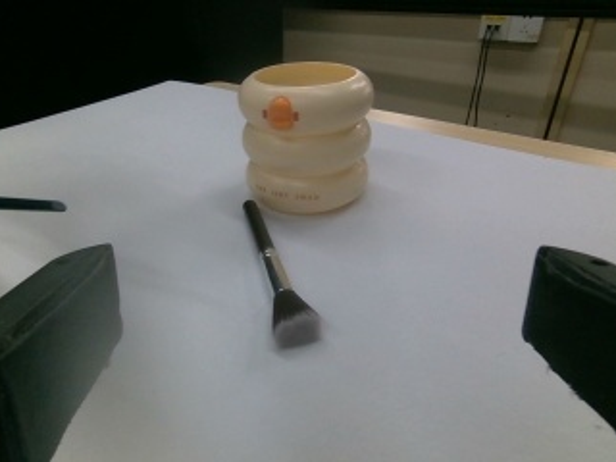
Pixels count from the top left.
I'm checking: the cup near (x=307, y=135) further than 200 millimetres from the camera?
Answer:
Yes.
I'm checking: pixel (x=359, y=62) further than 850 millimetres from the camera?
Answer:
Yes.
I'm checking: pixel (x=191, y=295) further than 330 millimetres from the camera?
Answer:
No.
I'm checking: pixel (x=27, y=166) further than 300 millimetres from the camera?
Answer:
Yes.
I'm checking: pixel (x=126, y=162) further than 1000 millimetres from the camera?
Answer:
No.
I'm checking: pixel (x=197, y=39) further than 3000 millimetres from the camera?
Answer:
No.
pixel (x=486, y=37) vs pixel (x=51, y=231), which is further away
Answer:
pixel (x=486, y=37)
